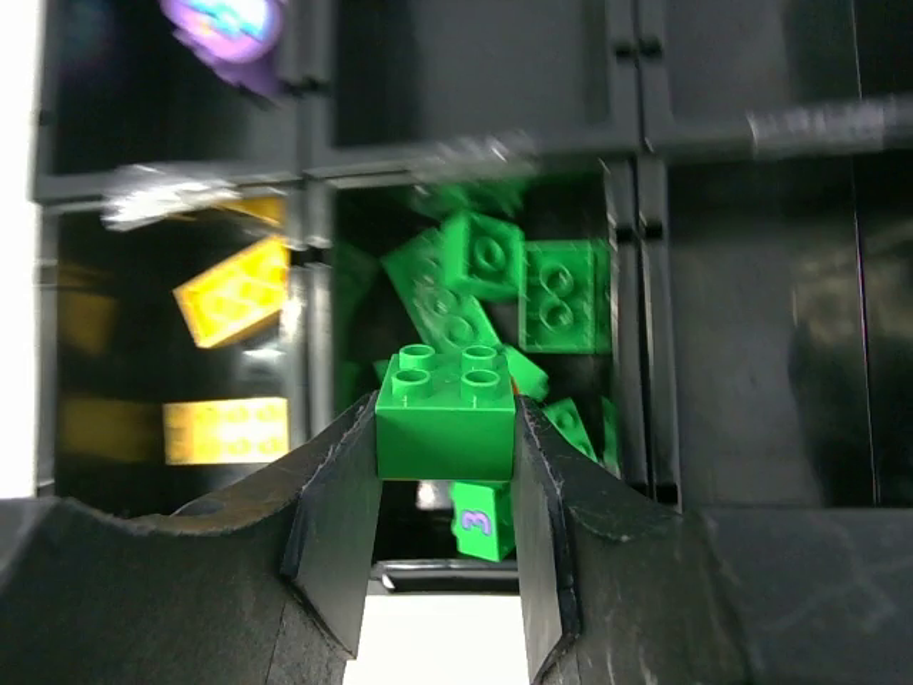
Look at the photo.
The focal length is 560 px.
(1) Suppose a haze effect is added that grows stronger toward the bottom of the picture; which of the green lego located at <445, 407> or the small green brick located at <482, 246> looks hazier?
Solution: The green lego
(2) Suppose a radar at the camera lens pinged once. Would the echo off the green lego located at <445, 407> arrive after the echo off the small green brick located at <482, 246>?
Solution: No
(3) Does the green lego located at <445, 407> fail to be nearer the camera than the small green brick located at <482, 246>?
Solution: No
